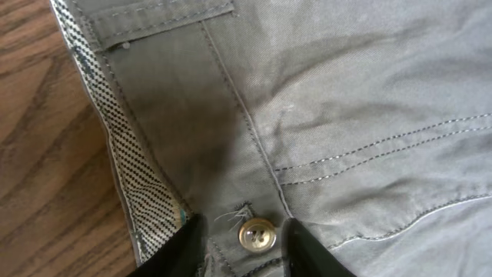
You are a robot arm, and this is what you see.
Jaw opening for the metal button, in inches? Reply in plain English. A gripper closing on the metal button needs an opening of about 0.7 inches.
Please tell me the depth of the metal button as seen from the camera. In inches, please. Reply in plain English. From the viewpoint of this photo, the metal button is 4.4 inches away.
